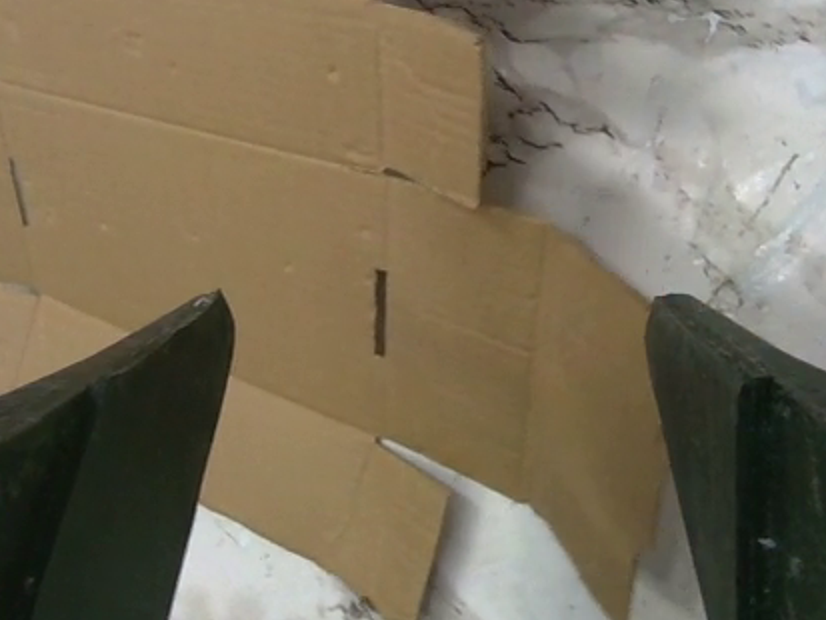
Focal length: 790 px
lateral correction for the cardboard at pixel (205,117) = left
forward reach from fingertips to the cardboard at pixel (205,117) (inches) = 4.0
